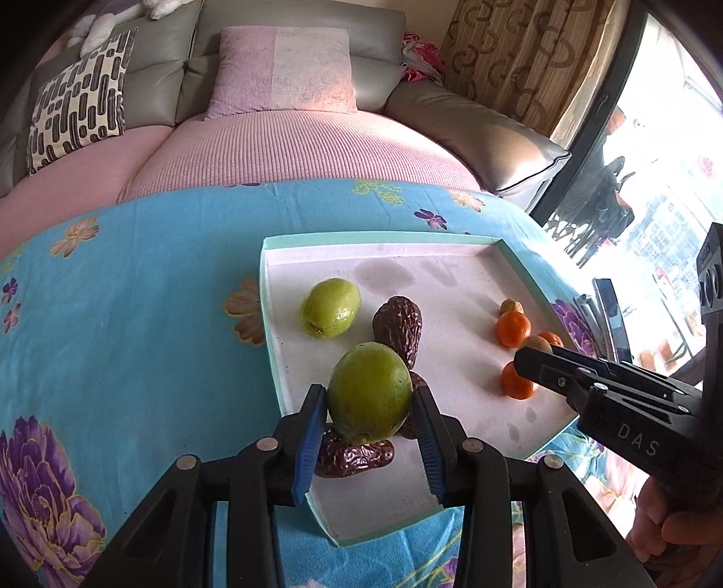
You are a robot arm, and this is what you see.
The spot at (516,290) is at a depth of 31cm.
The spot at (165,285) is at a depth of 20cm.
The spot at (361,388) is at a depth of 11cm.
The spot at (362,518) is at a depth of 14cm.
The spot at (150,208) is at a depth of 25cm.
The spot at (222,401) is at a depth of 16cm.
